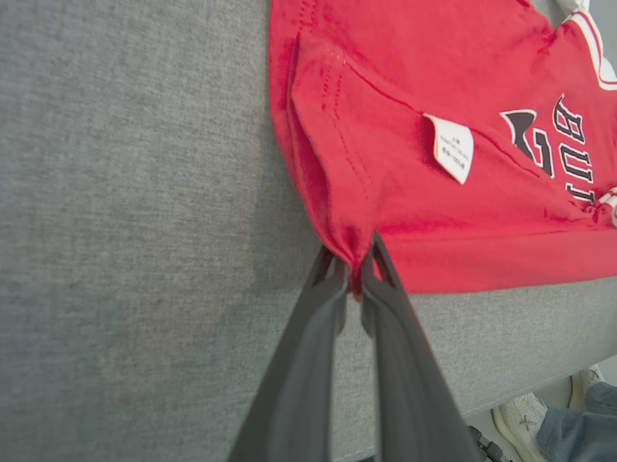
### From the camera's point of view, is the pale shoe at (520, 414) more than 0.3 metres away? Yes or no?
yes

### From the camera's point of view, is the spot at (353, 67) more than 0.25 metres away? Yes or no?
no

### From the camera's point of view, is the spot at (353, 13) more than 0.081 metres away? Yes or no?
yes

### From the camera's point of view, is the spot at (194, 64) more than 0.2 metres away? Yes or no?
no

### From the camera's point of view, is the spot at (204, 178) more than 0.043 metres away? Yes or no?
yes

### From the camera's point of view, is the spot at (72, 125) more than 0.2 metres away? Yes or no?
no

